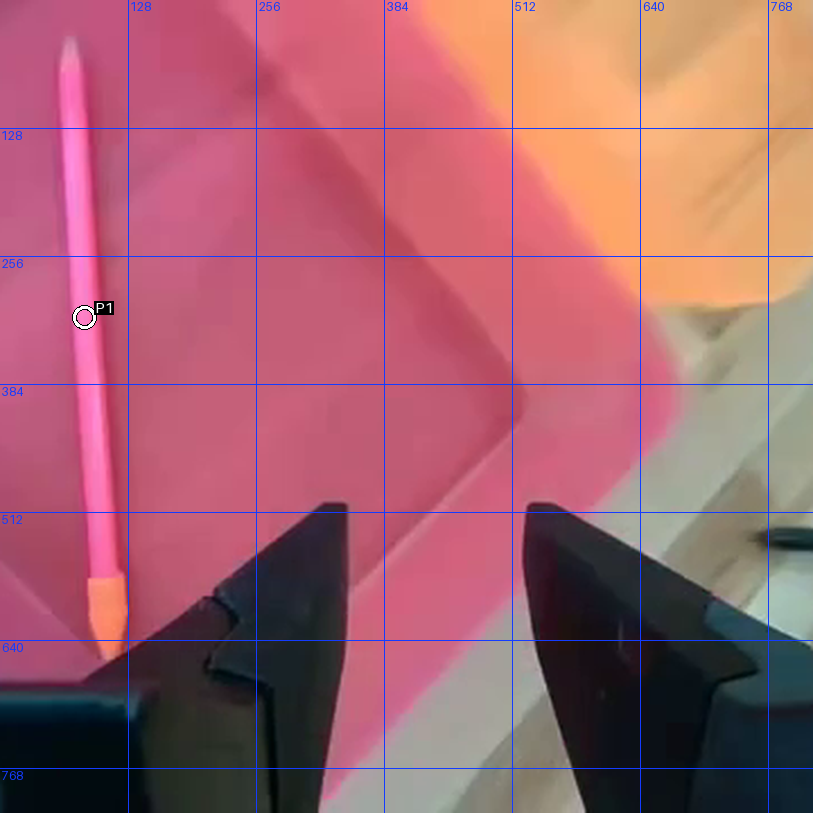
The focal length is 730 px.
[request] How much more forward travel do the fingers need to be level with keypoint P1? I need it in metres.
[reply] 0.122 m
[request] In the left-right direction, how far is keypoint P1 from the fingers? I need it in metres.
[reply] 0.101 m left
